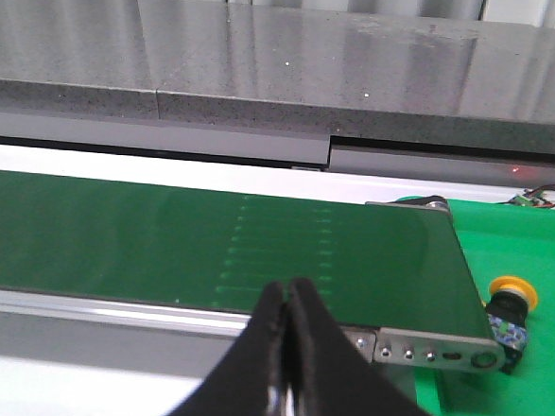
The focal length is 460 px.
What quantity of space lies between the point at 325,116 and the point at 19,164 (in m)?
0.385

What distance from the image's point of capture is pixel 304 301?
3.93 inches

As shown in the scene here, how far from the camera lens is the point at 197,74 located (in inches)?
24.92

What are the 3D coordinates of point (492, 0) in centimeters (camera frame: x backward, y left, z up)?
(-102.3, -47.8, 46.3)

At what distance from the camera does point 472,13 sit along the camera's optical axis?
105.5 centimetres

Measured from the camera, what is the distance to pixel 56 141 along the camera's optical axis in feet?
2.083

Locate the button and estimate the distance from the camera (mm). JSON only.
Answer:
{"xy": [510, 306], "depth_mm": 381}

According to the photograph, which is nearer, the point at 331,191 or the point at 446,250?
the point at 446,250

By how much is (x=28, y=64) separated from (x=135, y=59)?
0.138 metres

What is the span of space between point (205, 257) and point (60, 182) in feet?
0.581

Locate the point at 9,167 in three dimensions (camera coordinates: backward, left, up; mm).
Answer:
(-580, 329, 50)

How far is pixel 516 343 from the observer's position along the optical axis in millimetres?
352

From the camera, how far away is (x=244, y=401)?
6.8 cm

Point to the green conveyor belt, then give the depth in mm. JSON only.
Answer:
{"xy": [220, 243], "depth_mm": 374}

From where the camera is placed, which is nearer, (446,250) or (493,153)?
(446,250)

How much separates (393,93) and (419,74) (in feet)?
0.354

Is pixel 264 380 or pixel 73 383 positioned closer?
pixel 264 380

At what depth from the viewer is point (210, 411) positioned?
6.6cm

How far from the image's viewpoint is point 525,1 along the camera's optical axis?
1015 millimetres
